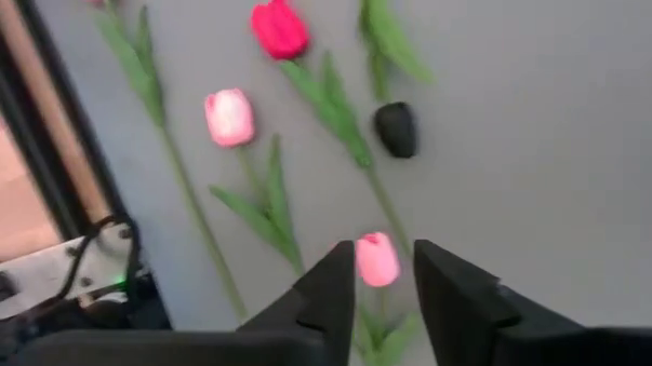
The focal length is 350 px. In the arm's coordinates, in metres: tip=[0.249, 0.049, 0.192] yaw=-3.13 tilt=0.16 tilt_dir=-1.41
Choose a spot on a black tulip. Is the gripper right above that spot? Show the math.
Black tulip: at (395, 122)
Going straight down, the gripper lands at: (367, 176)
Error right in the image ≈ 0.021 m
Error up in the image ≈ 0.046 m
Image right, in the arm's axes = (cos(yaw), sin(yaw)) = (cos(-3.13), sin(-3.13)) = (-1.000, -0.012)
Image up, in the arm's axes = (-sin(yaw), cos(yaw)) = (0.012, -1.000)
Move = error right × image right + error up × image up = 0.021 × (-1.000, -0.012) + 0.046 × (0.012, -1.000) = (-0.020, -0.046) m
Goal = tip + move = (0.249, 0.049) + (-0.020, -0.046) = (0.229, 0.003) m
Length of the move = √((-0.020)² + (-0.046)²) = 0.050 m
Lined up (within 0.02 m)? 0.050 ≥ 0.02, so no
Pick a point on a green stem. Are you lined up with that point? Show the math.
Green stem: at (171, 150)
Going straight down, the gripper lands at: (367, 176)
Error right in the image ≈ -0.171 m
Error up in the image ≈ 0.023 m
Image right, in the arm's axes = (cos(yaw), sin(yaw)) = (cos(-3.13), sin(-3.13)) = (-1.000, -0.012)
Image up, in the arm's axes = (-sin(yaw), cos(yaw)) = (0.012, -1.000)
Move = error right × image right + error up × image up = -0.171 × (-1.000, -0.012) + 0.023 × (0.012, -1.000) = (0.171, -0.021) m
Goal = tip + move = (0.249, 0.049) + (0.171, -0.021) = (0.420, 0.028) m
Length of the move = √(0.171² + (-0.021)²) = 0.172 m
Lined up (within 0.02 m)? 0.172 ≥ 0.02, so no
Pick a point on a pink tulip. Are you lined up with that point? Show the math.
Pink tulip: at (227, 104)
Going straight down, the gripper lands at: (367, 176)
Error right in the image ≈ -0.112 m
Error up in the image ≈ 0.060 m
Image right, in the arm's axes = (cos(yaw), sin(yaw)) = (cos(-3.13), sin(-3.13)) = (-1.000, -0.012)
Image up, in the arm's axes = (-sin(yaw), cos(yaw)) = (0.012, -1.000)
Move = error right × image right + error up × image up = -0.112 × (-1.000, -0.012) + 0.060 × (0.012, -1.000) = (0.113, -0.059) m
Goal = tip + move = (0.249, 0.049) + (0.113, -0.059) = (0.362, -0.010) m
Length of the move = √(0.113² + (-0.059)²) = 0.127 m
Lined up (within 0.02 m)? 0.127 ≥ 0.02, so no
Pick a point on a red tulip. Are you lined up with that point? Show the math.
Red tulip: at (279, 30)
Going straight down, the gripper lands at: (367, 176)
Error right in the image ≈ -0.067 m
Error up in the image ≈ 0.113 m
Image right, in the arm's axes = (cos(yaw), sin(yaw)) = (cos(-3.13), sin(-3.13)) = (-1.000, -0.012)
Image up, in the arm's axes = (-sin(yaw), cos(yaw)) = (0.012, -1.000)
Move = error right × image right + error up × image up = -0.067 × (-1.000, -0.012) + 0.113 × (0.012, -1.000) = (0.068, -0.112) m
Goal = tip + move = (0.249, 0.049) + (0.068, -0.112) = (0.317, -0.063) m
Length of the move = √(0.068² + (-0.112)²) = 0.131 m
Lined up (within 0.02 m)? 0.131 ≥ 0.02, so no
